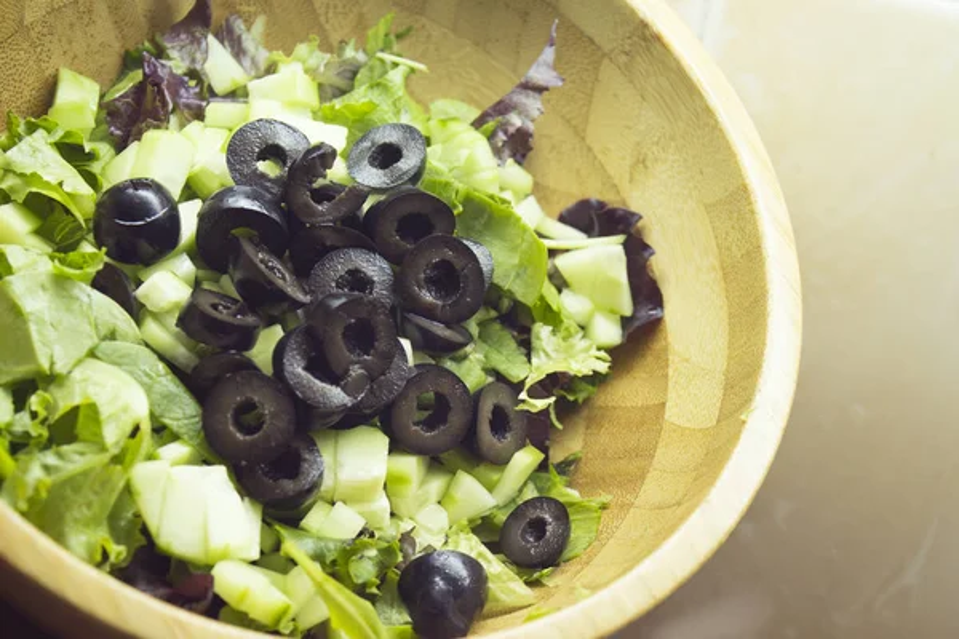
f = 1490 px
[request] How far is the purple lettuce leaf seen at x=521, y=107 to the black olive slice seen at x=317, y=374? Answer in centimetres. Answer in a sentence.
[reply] The black olive slice seen at x=317, y=374 lies at a distance from the purple lettuce leaf seen at x=521, y=107 of about 9.0 cm.
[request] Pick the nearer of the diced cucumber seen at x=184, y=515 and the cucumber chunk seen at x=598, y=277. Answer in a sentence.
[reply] Looking at the diced cucumber seen at x=184, y=515 and the cucumber chunk seen at x=598, y=277, what sits nearer the lens is the diced cucumber.
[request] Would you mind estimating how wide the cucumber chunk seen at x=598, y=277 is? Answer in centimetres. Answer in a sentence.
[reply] The width across the cucumber chunk seen at x=598, y=277 works out to 1.3 cm.
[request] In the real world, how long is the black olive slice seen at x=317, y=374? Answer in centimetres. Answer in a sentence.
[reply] Physically, the black olive slice seen at x=317, y=374 is about 1.8 cm in length.
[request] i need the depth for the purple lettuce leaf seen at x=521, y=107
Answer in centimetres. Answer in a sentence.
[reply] The purple lettuce leaf seen at x=521, y=107 has a depth from the camera of 32.7 cm.
